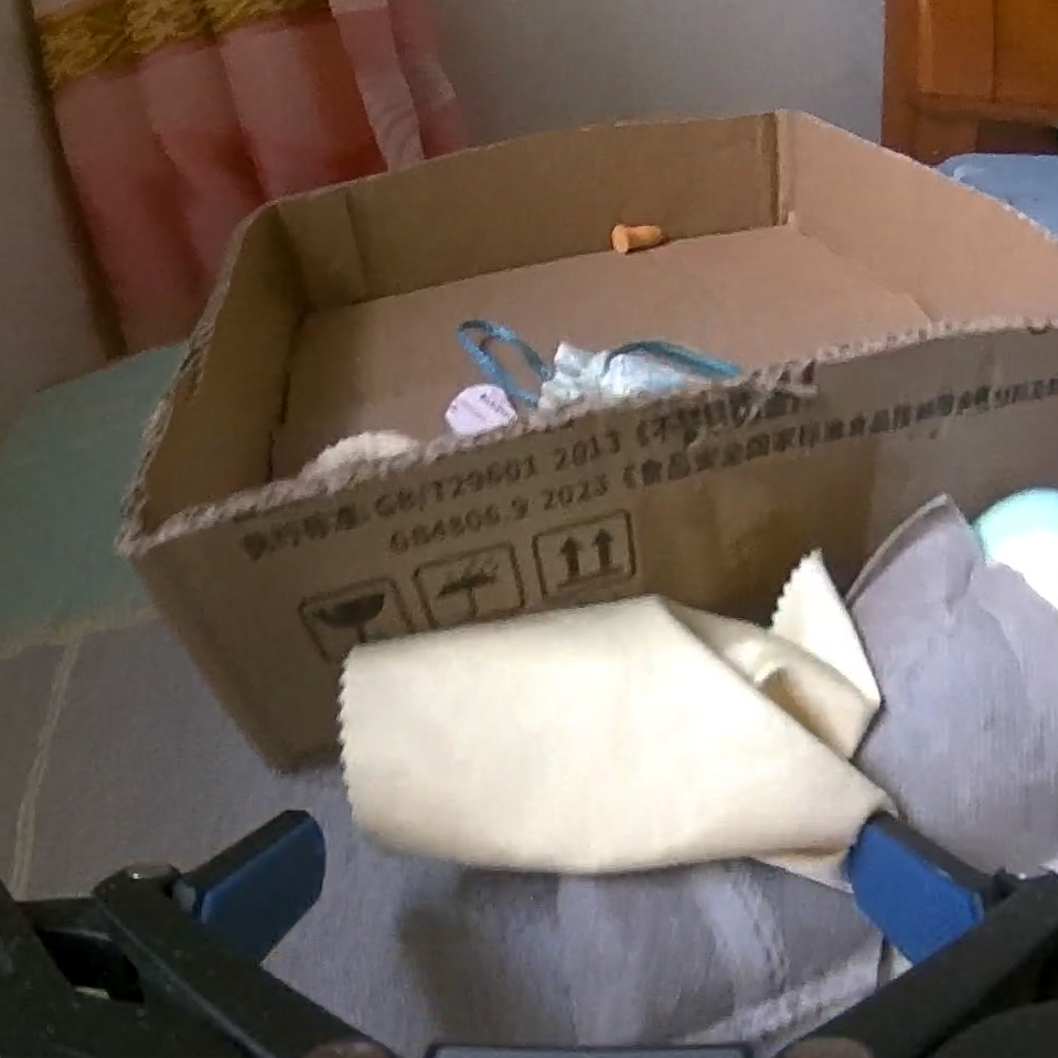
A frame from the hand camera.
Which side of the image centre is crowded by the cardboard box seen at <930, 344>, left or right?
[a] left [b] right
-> [b]
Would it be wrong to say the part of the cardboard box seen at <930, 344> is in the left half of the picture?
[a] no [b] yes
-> [b]
